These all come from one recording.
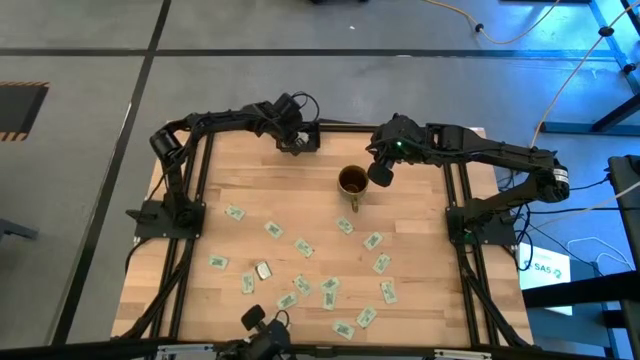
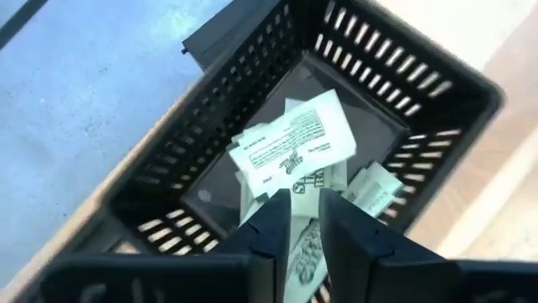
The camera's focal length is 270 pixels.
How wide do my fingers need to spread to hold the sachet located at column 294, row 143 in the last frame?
Approx. 34 mm
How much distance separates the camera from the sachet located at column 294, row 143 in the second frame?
Approx. 143 mm
